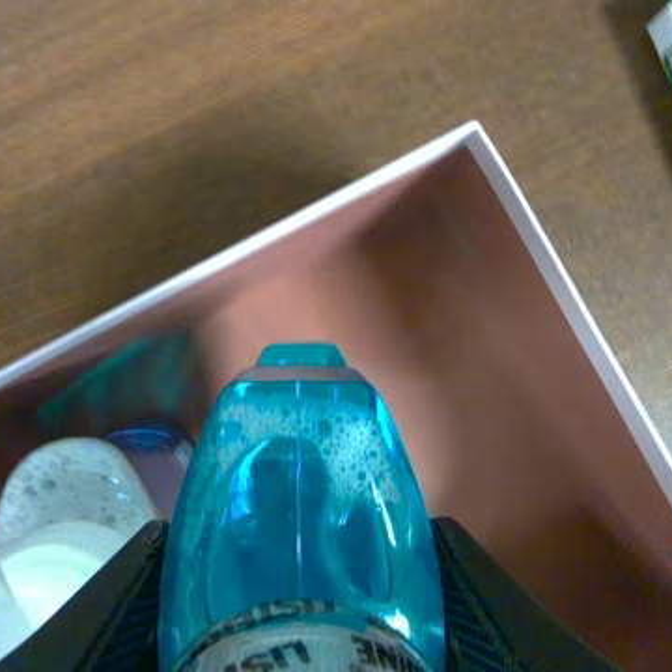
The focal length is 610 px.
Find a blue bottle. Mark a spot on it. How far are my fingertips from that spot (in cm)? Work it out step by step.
Where the fingertips would meet: pixel (301, 551), depth: about 9.5 cm
Blue bottle: pixel (299, 551), depth: about 7.1 cm
Ahead = object depth - fingertip depth = 7.1 - 9.5 = -2.4 cm
Right of the fingertips: about 0.0 cm
Down from the fingertips: about -0.9 cm
Total distance = sqrt(ahead^2 + right^2 + down^2) = sqrt((-2.4)^2 + 0.0^2 + (-0.9)^2) = 2.6 cm
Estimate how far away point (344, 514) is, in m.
0.07
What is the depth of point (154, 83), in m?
0.28
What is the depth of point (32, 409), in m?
0.25
